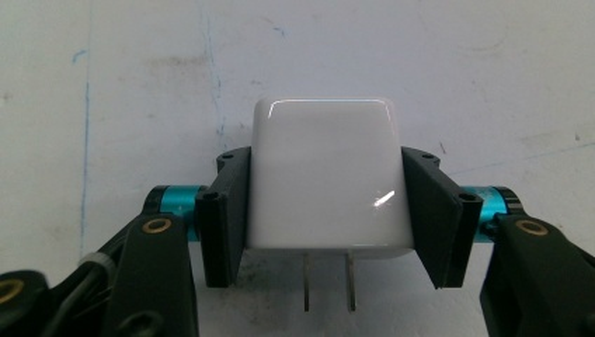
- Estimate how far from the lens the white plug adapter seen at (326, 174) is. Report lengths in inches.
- 3.1 in.
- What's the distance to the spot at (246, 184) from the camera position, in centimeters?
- 8.2 cm.
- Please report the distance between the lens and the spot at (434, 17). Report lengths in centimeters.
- 16.7 cm.
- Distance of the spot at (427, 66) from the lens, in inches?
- 6.0 in.
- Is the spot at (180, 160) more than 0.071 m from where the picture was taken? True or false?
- True.
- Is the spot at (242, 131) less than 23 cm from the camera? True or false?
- True.
